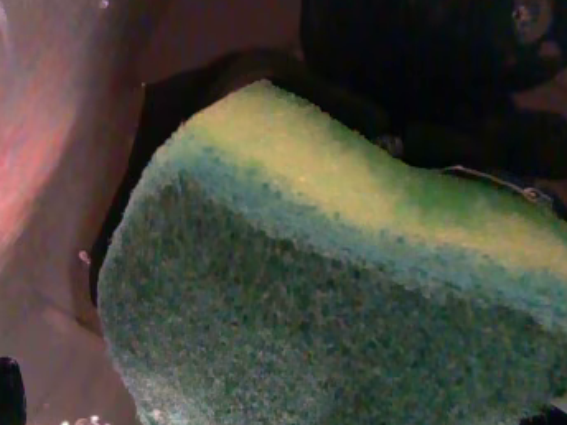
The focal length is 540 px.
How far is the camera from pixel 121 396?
11.0 centimetres

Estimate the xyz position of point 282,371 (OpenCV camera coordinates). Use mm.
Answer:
(0, 20, 69)

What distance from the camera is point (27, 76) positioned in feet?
0.269

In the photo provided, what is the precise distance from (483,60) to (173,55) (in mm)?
44

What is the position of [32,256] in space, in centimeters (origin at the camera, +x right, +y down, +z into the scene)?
(-4.7, 0.8, 9.7)

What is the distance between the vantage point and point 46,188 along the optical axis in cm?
9.1

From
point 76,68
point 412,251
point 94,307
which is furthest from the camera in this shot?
point 94,307

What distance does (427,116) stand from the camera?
3.08 inches

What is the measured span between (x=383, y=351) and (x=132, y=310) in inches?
1.32

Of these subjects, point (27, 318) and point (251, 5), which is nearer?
point (251, 5)

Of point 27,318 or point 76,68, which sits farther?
point 27,318

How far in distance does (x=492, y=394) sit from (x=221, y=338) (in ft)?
0.107

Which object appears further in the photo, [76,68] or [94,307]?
[94,307]

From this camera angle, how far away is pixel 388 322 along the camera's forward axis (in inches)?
2.47

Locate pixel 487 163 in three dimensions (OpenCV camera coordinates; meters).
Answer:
(0.029, -0.007, 0.080)

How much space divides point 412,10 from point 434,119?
0.015 m

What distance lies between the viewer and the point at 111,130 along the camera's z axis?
8.5cm

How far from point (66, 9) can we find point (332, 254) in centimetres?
5.4

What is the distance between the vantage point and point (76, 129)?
0.280ft

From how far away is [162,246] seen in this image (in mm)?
67

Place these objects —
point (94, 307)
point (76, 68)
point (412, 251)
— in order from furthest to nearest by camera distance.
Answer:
1. point (94, 307)
2. point (76, 68)
3. point (412, 251)

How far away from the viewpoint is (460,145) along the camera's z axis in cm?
7.9
